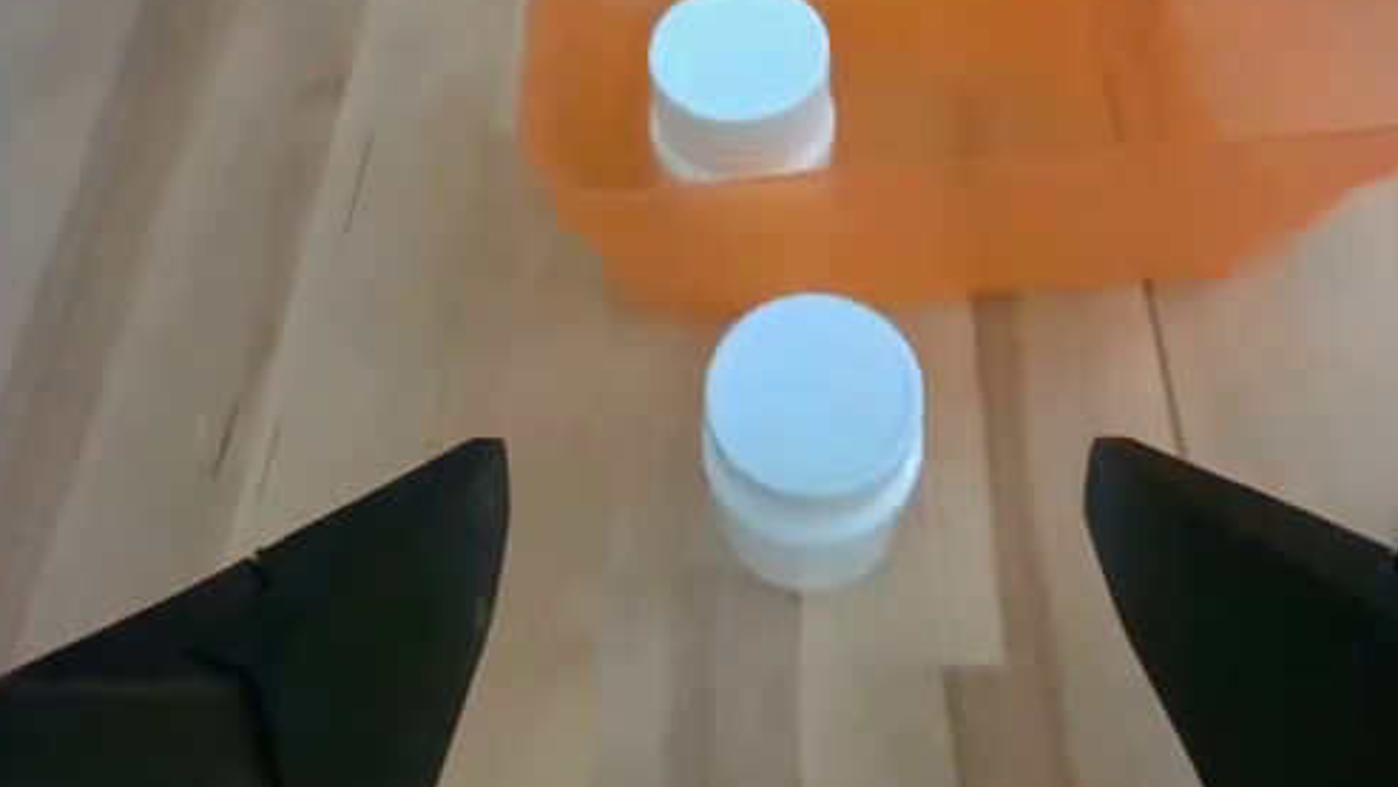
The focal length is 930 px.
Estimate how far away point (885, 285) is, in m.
0.224
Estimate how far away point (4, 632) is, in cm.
21.1
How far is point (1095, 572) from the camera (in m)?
0.204
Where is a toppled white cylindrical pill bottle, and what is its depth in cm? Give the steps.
Position in the image: (811, 433)
Opposite edges: (706, 441), (922, 441)
Span in the image = 922 − 706 = 216 px
True span ≈ 3.5 cm
Depth = focal length × true span / span in the image = 930 × 3.5 / 216 = 15.1 cm
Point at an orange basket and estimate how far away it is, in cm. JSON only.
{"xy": [1152, 52], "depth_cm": 26.6}
